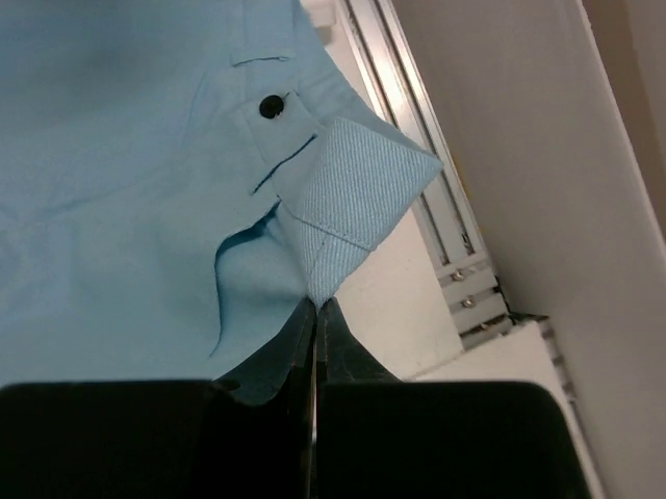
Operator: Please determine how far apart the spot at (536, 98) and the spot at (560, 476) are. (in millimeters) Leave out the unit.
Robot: 362
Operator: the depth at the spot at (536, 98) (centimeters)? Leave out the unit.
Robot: 32.9
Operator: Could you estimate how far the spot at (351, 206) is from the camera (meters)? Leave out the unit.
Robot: 0.151
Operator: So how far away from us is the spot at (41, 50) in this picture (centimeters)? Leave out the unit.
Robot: 31.1
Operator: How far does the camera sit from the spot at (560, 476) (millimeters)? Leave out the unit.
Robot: 29
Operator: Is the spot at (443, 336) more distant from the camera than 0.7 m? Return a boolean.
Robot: False
